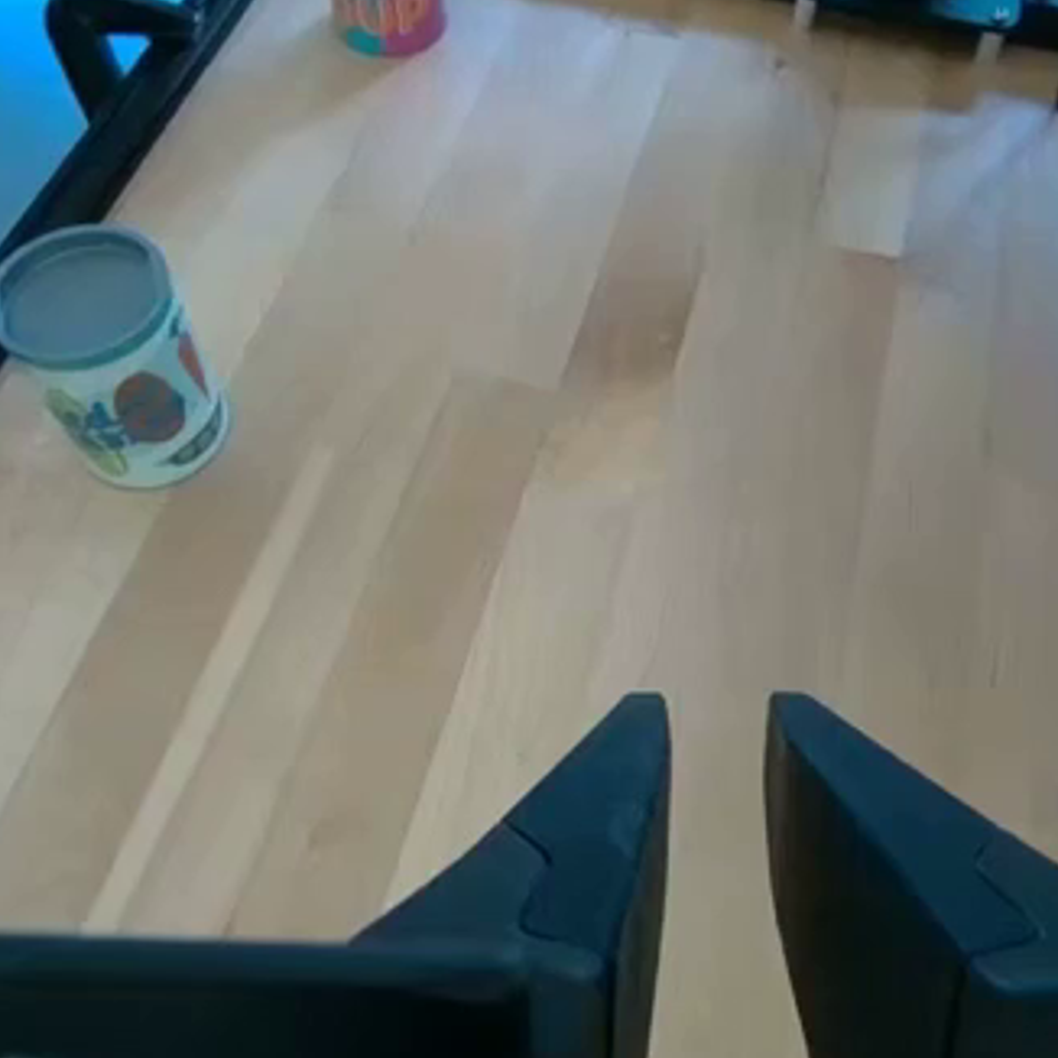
Q1. How wide is the silver-topped can, so I know how far to open the claw?
A1. roughly 62 mm

Q2. How far from the camera would you say the silver-topped can is?
A2. Roughly 383 mm from the viewpoint.

